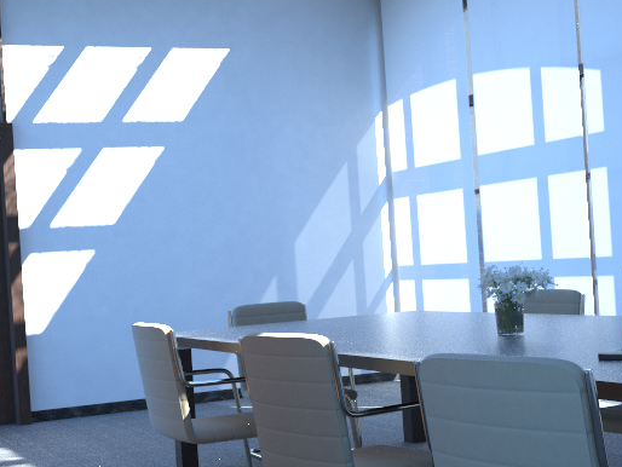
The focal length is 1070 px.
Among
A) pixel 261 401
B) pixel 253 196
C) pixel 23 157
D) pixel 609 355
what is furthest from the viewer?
pixel 253 196

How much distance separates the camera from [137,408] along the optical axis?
8.91 m

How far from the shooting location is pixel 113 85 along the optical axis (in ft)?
29.4

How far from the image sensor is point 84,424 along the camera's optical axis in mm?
8272

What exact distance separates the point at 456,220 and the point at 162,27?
3.01 meters

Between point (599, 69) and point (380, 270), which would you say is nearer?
point (599, 69)

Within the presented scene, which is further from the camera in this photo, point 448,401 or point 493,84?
point 493,84

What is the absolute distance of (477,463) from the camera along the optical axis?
9.02 feet

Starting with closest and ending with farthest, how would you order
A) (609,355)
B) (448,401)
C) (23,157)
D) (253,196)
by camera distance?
1. (448,401)
2. (609,355)
3. (23,157)
4. (253,196)

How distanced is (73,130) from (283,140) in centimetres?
195

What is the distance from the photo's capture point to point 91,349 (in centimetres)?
875

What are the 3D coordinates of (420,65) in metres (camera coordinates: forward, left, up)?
(9.62, -0.95, 1.47)

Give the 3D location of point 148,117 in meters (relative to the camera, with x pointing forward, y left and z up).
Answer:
(9.10, 1.39, 0.99)

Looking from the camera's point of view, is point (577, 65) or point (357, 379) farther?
point (357, 379)

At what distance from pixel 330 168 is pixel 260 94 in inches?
37.3

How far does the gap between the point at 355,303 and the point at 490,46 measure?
2635mm

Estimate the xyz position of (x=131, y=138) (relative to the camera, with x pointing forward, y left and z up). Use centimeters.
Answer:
(902, 152, 81)

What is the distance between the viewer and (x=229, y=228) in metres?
9.41

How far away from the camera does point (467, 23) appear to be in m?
9.94

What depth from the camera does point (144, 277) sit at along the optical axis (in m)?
9.01

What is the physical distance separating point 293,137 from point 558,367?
24.1 ft

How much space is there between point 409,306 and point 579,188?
2437 mm

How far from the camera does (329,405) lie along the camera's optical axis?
12.3ft
